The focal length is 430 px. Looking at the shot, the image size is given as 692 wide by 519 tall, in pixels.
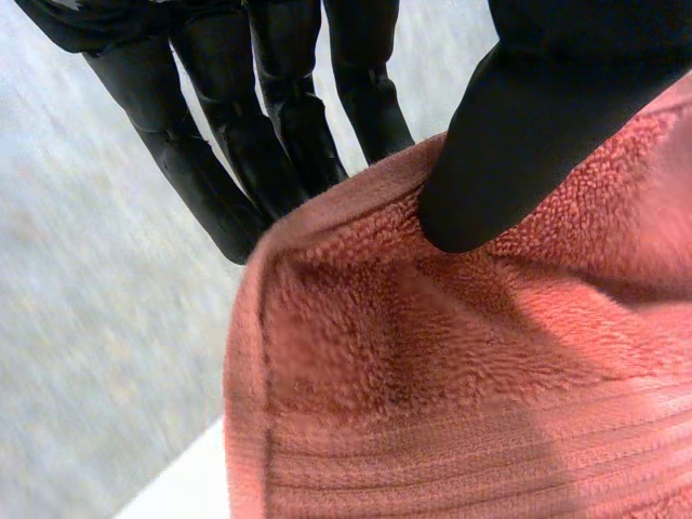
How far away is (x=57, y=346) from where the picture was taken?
0.59m

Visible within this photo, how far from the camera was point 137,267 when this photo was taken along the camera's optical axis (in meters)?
0.63

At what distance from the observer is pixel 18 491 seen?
22.85 inches

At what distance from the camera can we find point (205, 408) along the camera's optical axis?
68.7 cm

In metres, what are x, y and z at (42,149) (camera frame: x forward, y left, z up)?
(0.554, 0.401, 0.150)

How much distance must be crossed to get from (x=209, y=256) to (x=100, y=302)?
0.17 metres

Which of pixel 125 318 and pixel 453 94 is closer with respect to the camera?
pixel 125 318

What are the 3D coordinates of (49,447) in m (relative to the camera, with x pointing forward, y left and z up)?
(0.592, 0.419, -0.259)

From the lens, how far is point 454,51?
0.87 metres

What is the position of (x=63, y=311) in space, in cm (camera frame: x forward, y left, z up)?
(58.5, 39.5, -6.8)

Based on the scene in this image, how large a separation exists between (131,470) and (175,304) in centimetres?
26.3

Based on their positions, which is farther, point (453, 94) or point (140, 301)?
point (453, 94)

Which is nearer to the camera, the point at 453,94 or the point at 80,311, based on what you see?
the point at 80,311

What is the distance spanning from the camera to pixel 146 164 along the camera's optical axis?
2.029ft

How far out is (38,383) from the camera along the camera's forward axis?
22.81 inches

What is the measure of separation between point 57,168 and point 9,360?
0.871ft

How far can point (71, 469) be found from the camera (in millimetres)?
607

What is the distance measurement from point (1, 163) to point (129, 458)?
17.77 inches

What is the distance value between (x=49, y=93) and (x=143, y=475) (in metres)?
0.56

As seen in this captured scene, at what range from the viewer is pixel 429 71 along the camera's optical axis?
0.84m

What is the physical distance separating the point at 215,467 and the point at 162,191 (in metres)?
0.41
